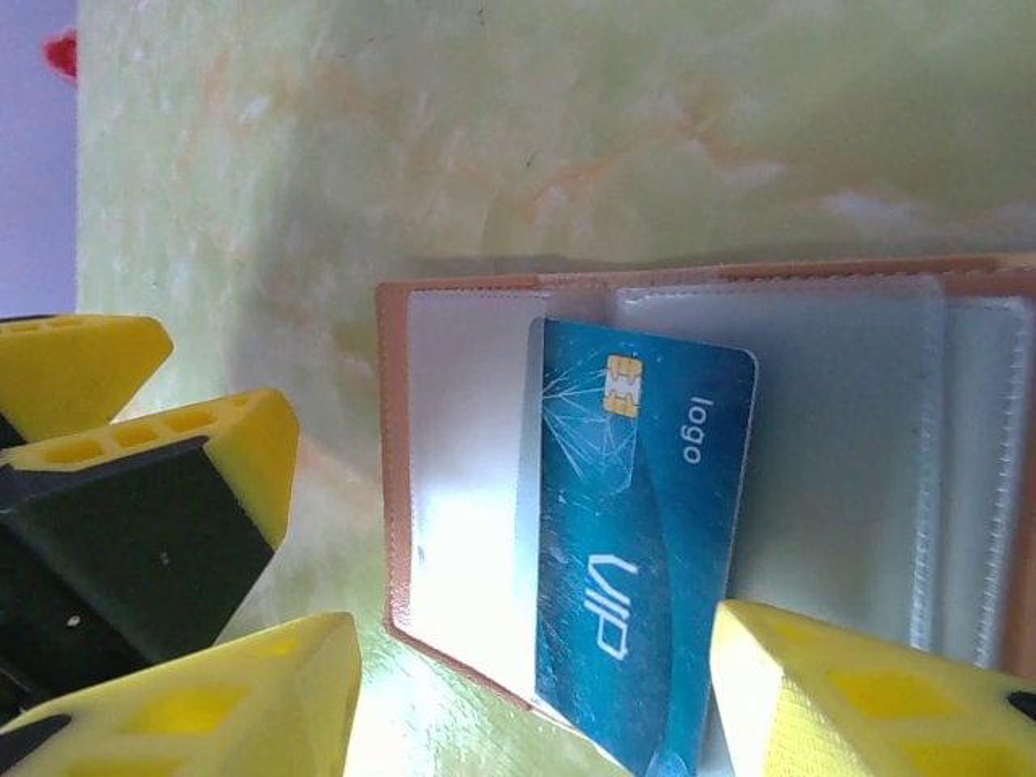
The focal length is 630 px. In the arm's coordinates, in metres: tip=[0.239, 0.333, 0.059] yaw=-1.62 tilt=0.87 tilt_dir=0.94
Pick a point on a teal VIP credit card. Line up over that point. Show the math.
Teal VIP credit card: pixel (645, 411)
Spot straight below the gripper: (660, 582)
Error right in the image ≈ -0.002 m
Error up in the image ≈ 0.031 m
Image right, in the arm's axes = (cos(yaw), sin(yaw)) = (cos(-1.62), sin(-1.62)) = (-0.049, -0.999)
Image up, in the arm's axes = (-sin(yaw), cos(yaw)) = (0.999, -0.049)
Move = error right × image right + error up × image up = -0.002 × (-0.049, -0.999) + 0.031 × (0.999, -0.049) = (0.031, 0.000) m
Goal = tip + move = (0.239, 0.333) + (0.031, 0.000) = (0.270, 0.333) m
Length of the move = √(0.031² + 0.000²) = 0.031 m
Already lined up (within 0.02 m)? 0.031 ≥ 0.02, so no
